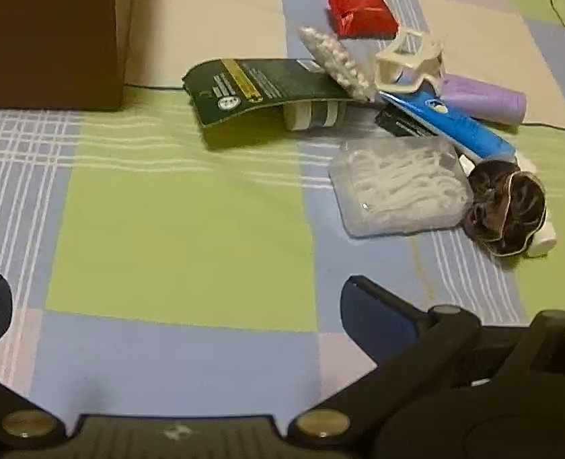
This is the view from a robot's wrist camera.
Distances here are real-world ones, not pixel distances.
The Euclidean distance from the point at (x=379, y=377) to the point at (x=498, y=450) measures 0.025 m.
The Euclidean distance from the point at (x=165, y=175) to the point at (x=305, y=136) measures 0.100 m.
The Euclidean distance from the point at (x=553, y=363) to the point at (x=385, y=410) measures 0.045 m.
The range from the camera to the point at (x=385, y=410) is 0.071 m.
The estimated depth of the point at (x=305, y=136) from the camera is 0.340 m.
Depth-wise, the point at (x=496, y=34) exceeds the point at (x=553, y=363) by 0.374 m.
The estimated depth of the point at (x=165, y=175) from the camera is 0.301 m.
